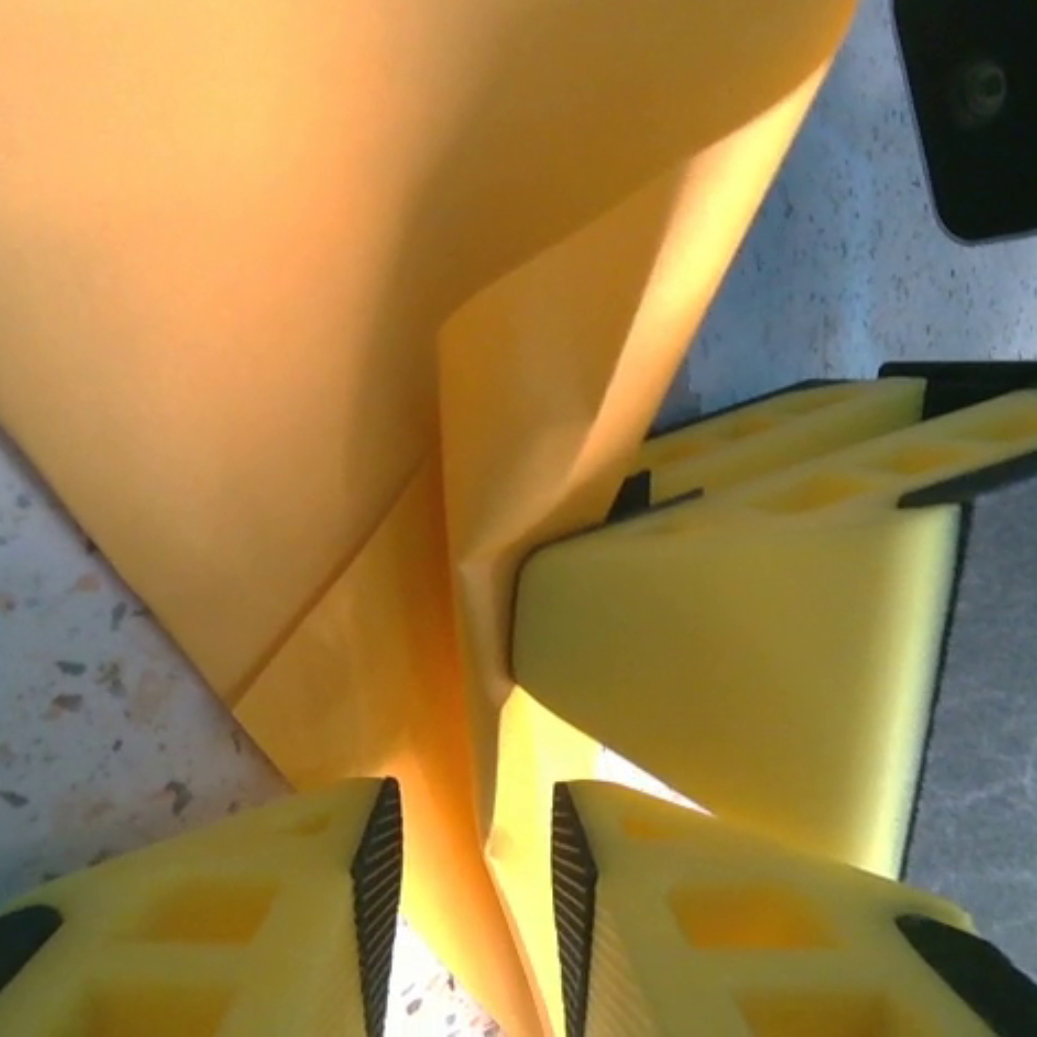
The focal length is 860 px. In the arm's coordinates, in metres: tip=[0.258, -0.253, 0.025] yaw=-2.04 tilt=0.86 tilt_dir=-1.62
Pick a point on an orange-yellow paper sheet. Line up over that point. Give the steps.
Orange-yellow paper sheet: pixel (324, 276)
Where the gripper would land: (463, 816)
Offset right in the picture ~ -0.008 m
Offset up in the picture ~ 0.059 m
Picture right, in the arm's axes = (cos(yaw), sin(yaw)) = (cos(-2.04), sin(-2.04)) = (-0.452, -0.892)
Picture up, in the arm's axes = (-sin(yaw), cos(yaw)) = (0.892, -0.452)
Move = offset right * picture right + offset up * picture up = -0.008 * (-0.452, -0.892) + 0.059 * (0.892, -0.452) = (0.056, -0.020) m
Goal = tip + move = (0.258, -0.253) + (0.056, -0.020) = (0.314, -0.273) m
Length of the move = sqrt(0.056**2 + (-0.020)**2) = 0.059 m
Already lined up (within 0.02 m)? 0.059 >= 0.02, so no
